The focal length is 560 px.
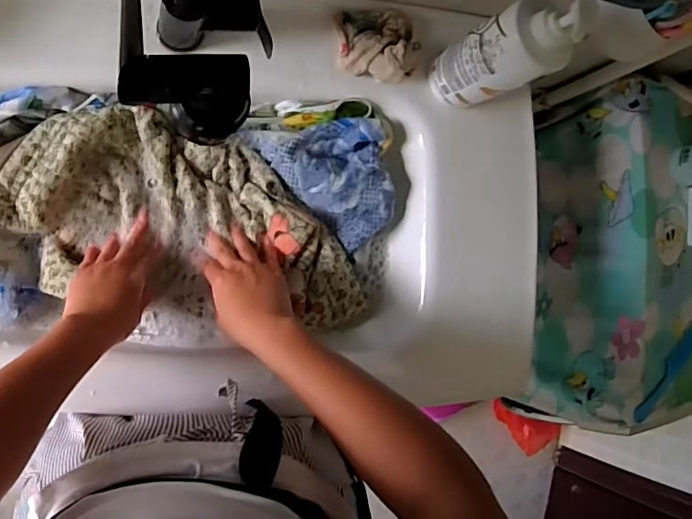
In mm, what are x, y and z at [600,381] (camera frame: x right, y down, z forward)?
(439, 214, 869)

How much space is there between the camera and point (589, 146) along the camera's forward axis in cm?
90.9

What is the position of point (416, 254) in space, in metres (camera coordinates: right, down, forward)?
(0.085, -0.004, 0.673)

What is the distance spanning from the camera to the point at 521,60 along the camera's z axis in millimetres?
490

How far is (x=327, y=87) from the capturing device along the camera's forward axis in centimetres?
60.6

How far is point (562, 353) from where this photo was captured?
0.97 metres

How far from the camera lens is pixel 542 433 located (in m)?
1.66

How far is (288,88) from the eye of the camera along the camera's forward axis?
23.60 inches

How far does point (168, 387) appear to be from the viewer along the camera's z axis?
0.55 meters

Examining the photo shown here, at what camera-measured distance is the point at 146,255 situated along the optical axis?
578 millimetres

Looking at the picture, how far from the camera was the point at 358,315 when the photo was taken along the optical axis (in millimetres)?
665

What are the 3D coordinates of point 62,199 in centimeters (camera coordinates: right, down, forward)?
(-30.2, -6.0, 54.4)

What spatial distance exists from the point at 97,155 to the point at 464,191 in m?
0.43

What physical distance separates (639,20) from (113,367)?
696 millimetres

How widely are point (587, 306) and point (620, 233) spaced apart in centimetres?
13.7
